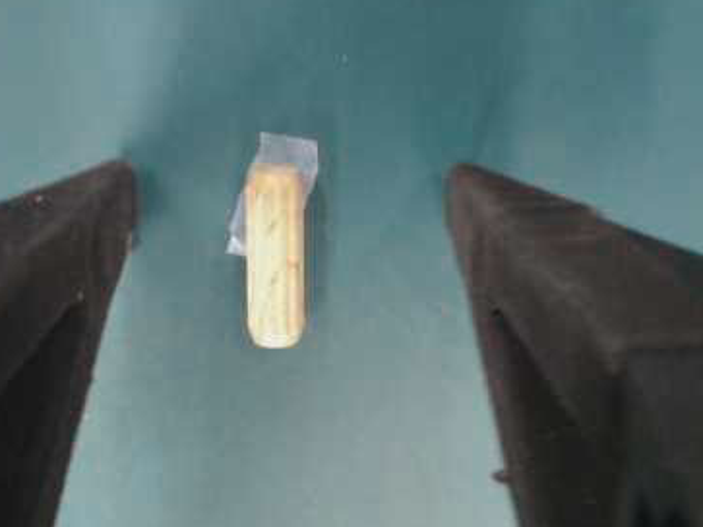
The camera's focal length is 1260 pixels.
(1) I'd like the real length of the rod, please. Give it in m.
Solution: Around 0.026m long.
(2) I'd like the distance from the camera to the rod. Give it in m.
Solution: Somewhere near 0.178m.
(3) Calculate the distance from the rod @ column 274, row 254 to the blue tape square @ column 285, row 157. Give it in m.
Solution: Around 0.014m.
